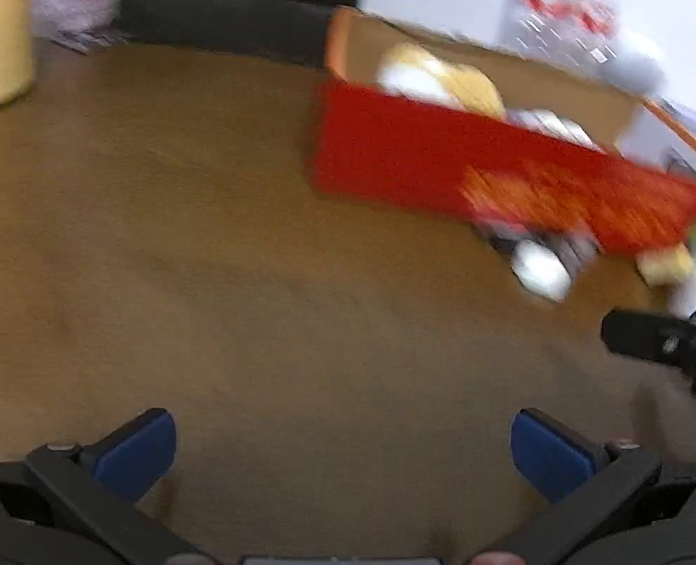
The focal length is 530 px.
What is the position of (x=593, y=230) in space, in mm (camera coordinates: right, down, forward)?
(158, -34, 316)

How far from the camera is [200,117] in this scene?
36.2 centimetres

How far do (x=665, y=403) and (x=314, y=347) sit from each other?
0.176m

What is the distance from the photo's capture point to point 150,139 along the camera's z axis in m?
0.322

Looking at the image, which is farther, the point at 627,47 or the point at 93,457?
the point at 627,47

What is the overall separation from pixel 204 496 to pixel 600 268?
0.271 meters

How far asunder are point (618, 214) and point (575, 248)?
0.041 m

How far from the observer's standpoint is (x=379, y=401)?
19.8cm

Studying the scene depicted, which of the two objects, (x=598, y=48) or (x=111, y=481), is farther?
(x=598, y=48)

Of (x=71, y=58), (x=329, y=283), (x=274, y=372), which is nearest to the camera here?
(x=274, y=372)

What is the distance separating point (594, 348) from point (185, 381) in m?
0.195

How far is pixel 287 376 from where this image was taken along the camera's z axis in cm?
19.9

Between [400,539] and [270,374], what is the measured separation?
3.08 inches

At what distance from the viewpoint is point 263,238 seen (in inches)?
10.30

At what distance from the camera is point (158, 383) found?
183 millimetres

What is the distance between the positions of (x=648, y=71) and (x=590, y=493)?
2.020 feet

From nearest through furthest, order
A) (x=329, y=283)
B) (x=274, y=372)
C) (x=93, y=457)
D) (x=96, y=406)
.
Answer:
(x=93, y=457), (x=96, y=406), (x=274, y=372), (x=329, y=283)

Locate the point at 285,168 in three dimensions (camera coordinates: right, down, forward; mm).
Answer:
(-39, -70, 322)

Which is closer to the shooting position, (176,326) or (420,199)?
(176,326)

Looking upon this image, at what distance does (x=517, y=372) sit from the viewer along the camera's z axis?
22.4cm

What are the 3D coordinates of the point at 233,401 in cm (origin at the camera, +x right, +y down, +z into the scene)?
(-4.1, 4.3, 18.4)

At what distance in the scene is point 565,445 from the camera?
0.109 meters

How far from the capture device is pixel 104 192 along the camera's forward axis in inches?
10.55
